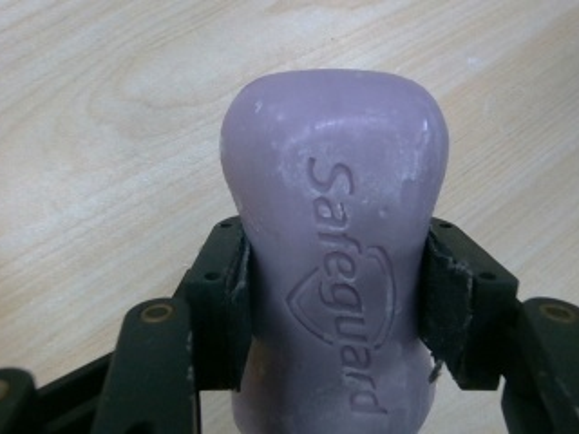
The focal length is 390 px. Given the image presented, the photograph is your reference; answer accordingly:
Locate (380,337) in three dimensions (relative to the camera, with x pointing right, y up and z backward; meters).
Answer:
(0.017, -0.022, -0.073)

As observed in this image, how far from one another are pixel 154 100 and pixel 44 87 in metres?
0.04

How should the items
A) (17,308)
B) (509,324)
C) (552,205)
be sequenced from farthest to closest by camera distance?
1. (552,205)
2. (17,308)
3. (509,324)

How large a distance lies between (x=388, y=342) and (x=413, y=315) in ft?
0.03

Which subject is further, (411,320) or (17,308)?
(17,308)

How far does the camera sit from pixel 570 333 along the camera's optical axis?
0.06 m

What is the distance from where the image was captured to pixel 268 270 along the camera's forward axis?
7.5 cm

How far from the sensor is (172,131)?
6.09 inches

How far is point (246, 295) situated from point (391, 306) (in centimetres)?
2.9

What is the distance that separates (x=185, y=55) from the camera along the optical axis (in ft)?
0.52

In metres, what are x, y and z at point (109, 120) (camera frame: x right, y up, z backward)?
(-0.068, 0.037, -0.151)

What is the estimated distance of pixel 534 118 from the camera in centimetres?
18.5

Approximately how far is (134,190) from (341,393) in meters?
0.11

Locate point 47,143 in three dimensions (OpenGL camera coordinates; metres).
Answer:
(-0.089, 0.027, -0.146)

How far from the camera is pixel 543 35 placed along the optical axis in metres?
0.19

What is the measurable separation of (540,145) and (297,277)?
0.556ft

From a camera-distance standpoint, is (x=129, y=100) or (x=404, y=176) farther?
(x=129, y=100)

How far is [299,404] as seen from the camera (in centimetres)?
7.5

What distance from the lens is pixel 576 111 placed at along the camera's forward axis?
0.622 feet

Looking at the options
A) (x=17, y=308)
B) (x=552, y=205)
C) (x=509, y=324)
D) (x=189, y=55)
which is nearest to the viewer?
(x=509, y=324)

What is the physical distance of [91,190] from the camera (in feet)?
0.48

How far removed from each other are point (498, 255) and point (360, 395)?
0.13 meters
